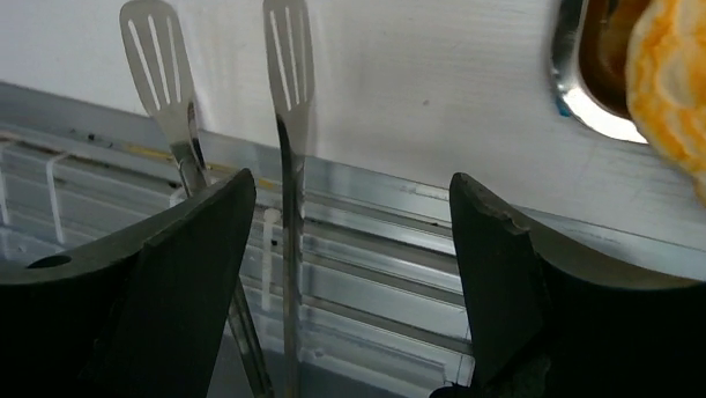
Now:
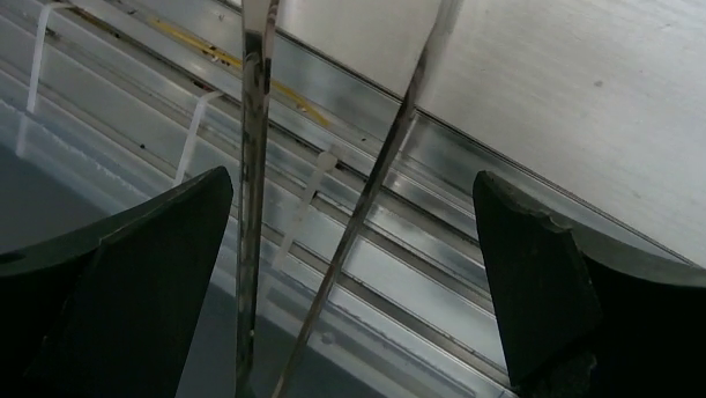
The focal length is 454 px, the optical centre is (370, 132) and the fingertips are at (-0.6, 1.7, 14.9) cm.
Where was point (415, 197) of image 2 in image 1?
[351, 223]
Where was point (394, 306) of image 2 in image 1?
[358, 312]
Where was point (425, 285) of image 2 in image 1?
[375, 289]
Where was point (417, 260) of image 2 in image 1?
[364, 272]
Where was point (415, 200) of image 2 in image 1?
[352, 226]
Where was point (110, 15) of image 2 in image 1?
[96, 153]
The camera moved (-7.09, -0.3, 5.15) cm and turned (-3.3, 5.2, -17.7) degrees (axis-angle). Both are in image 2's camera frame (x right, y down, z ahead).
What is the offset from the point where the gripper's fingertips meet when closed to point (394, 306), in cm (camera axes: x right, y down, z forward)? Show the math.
In image 1: (358, 312)
Lens distortion: small
Without the rotation = (358, 312) rotated by (3.3, -5.2, 17.7) degrees = (268, 266)
Parallax in x = 268 - 394 = -126 px
Pixels from centre = 268 - 370 = -102 px
Depth = (focal length * move right - pixels from centre * move ahead) / parallax = (454 * (-7.09) - (-102) * 5.15) / (-126) = (-3218.86 - (-525.3)) / (-126) = -2693.56 / (-126) = 21.4 cm
Right of the camera = (x - centre x) * depth / focal length = (394 - 370) * 21.4 / 454 = 1.1 cm
Down from the camera = (y - centre y) * depth / focal length = (306 - 132) * 21.4 / 454 = 8.2 cm
Offset = (right, down, depth) - fingertips = (1.1, 8.2, 21.4) - (-0.6, 1.7, 14.9) = (1.7, 6.5, 6.5) cm
Between the fingers? no
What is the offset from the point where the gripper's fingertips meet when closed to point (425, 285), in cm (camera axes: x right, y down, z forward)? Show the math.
In image 1: (375, 289)
Lens distortion: small
Without the rotation = (375, 289) rotated by (3.3, -5.2, 17.7) degrees = (291, 250)
Parallax in x = 291 - 425 = -134 px
Pixels from centre = 291 - 370 = -79 px
Depth = (focal length * move right - pixels from centre * move ahead) / parallax = (454 * (-7.09) - (-79) * 5.15) / (-134) = (-3218.86 - (-406.85)) / (-134) = -2812.01 / (-134) = 21.0 cm
Right of the camera = (x - centre x) * depth / focal length = (425 - 370) * 21.0 / 454 = 2.5 cm
Down from the camera = (y - centre y) * depth / focal length = (285 - 132) * 21.0 / 454 = 7.1 cm
Offset = (right, down, depth) - fingertips = (2.5, 7.1, 21.0) - (-0.6, 1.7, 14.9) = (3.1, 5.4, 6.1) cm
Between the fingers? no
